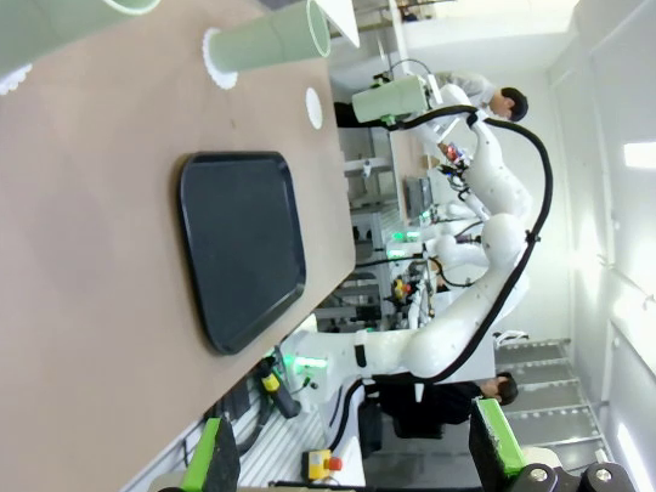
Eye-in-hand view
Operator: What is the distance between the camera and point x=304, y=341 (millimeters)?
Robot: 1110
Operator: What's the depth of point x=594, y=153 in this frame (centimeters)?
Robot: 378.9
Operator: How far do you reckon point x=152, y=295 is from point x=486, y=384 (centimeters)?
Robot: 264.9
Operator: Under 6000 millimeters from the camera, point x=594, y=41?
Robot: Yes
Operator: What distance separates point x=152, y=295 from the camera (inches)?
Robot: 17.5
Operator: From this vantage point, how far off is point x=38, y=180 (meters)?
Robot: 0.313
